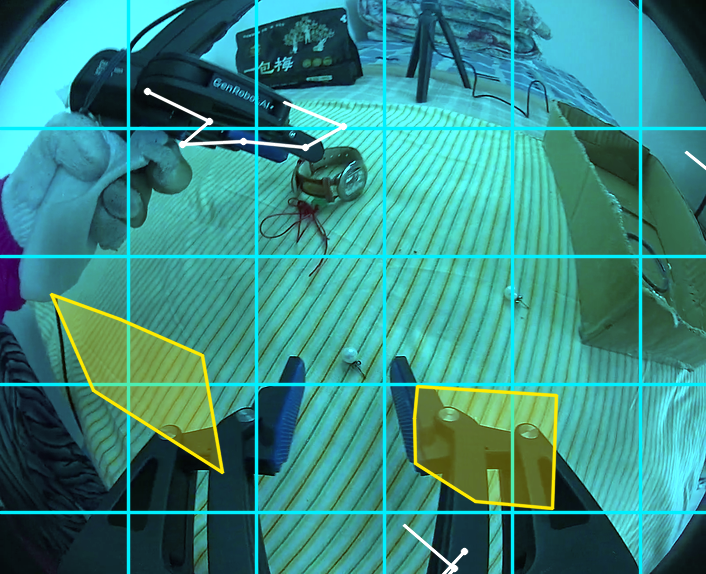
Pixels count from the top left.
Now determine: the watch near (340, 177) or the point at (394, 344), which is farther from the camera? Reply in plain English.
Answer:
I think the watch near (340, 177).
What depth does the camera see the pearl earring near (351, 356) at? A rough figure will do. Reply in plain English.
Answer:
Depth: 137 mm.
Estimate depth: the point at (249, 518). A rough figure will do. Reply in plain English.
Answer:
41 mm or so.
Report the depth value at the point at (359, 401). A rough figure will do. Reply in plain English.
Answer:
Roughly 128 mm from the viewpoint.
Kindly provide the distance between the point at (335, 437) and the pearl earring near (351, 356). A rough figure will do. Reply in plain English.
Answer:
Just about 43 mm.
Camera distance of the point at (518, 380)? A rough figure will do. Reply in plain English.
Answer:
Somewhere near 118 mm.
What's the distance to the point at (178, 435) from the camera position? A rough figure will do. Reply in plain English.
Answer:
Somewhere near 63 mm.
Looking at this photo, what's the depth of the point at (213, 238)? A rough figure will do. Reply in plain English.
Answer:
200 mm, roughly.
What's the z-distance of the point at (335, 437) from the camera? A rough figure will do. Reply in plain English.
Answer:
Close to 120 mm.
